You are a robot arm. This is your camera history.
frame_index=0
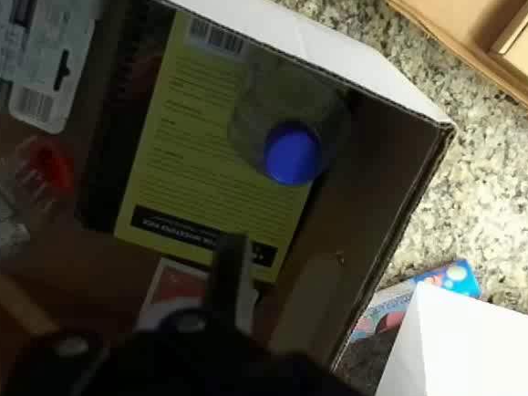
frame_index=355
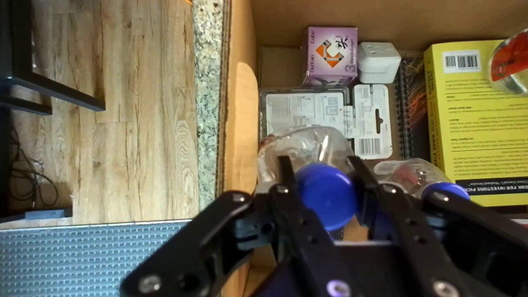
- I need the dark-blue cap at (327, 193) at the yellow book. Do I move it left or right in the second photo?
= right
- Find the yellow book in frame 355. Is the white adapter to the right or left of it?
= left
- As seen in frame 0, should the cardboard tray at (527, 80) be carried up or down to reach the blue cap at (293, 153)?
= down
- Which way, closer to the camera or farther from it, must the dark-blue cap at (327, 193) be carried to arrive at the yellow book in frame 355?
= farther
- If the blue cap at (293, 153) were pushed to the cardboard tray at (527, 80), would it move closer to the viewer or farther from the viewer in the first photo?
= farther
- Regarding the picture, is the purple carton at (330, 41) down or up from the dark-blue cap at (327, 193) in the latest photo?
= up
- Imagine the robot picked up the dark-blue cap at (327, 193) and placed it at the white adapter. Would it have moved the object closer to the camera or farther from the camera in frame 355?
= farther
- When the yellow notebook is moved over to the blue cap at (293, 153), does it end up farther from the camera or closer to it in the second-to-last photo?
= closer
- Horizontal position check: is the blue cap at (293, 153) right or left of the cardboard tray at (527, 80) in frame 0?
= left
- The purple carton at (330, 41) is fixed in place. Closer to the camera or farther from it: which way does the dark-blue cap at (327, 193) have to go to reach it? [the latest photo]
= farther
